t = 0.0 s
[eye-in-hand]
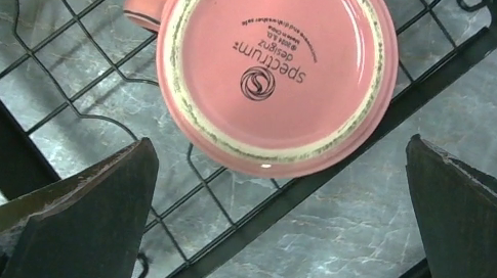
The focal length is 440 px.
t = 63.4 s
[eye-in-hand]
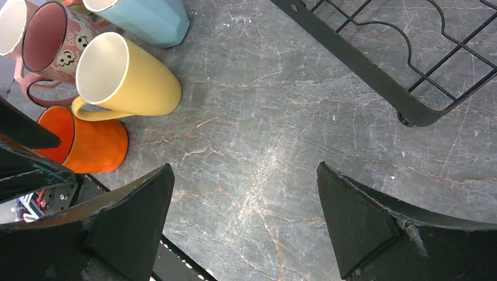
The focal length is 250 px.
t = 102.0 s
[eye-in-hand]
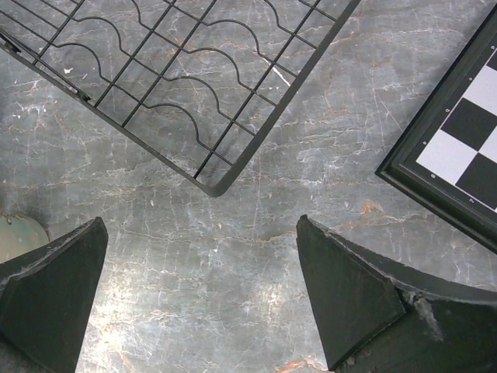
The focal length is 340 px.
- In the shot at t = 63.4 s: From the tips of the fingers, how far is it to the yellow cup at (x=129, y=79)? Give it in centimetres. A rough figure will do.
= 18
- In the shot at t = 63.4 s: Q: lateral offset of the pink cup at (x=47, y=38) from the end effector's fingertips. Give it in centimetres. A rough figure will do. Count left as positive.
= 23
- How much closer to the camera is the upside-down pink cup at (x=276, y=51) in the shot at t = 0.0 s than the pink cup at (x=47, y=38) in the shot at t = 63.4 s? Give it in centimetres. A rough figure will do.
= 13
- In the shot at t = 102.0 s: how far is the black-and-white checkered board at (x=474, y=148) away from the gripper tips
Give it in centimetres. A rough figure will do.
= 27
